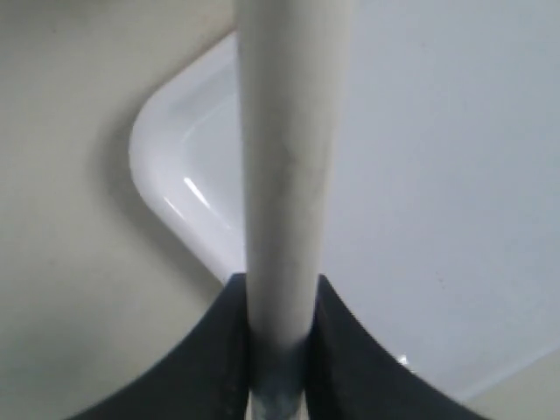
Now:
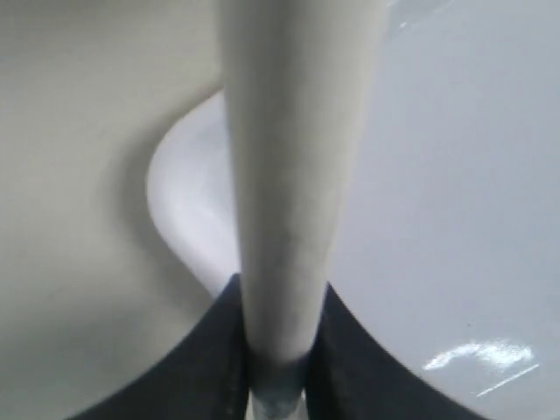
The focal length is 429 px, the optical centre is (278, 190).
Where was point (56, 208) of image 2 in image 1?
[48, 182]
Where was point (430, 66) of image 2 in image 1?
[390, 33]
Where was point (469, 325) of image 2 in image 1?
[444, 282]
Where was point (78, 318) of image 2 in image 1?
[74, 287]
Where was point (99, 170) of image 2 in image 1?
[86, 143]
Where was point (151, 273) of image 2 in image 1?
[141, 241]
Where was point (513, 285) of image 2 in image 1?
[483, 241]
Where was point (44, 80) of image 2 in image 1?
[31, 60]
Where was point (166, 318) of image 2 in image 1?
[157, 284]
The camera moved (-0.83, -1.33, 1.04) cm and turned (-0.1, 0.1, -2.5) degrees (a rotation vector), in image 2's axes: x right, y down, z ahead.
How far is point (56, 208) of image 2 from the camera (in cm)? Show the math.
Same point in image 1: (48, 182)
Lens distortion: small
Without the rotation = (48, 182) rotated by (0.1, -0.1, 2.5) degrees = (48, 171)
Disparity in y = 171 - 208 = -37 px
Pixels from centre = 171 - 190 = -19 px
Depth = (focal length * move down - pixels from centre * move ahead) / disparity = (429 * (-1.33) - (-19) * 1.04) / (-37) = (-570.57 - (-19.76)) / (-37) = -550.81 / (-37) = 14.9 cm
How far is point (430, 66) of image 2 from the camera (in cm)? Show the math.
Same point in image 1: (390, 33)
Lens distortion: small
Without the rotation = (390, 33) rotated by (0.1, -0.1, 2.5) degrees = (396, 37)
Disparity in x = 396 - 430 = -34 px
Pixels from centre = 396 - 278 = 118 px
Depth = (focal length * move right - pixels from centre * move ahead) / disparity = (429 * (-0.83) - 118 * 1.04) / (-34) = (-356.07 - 122.72) / (-34) = -478.79 / (-34) = 14.1 cm
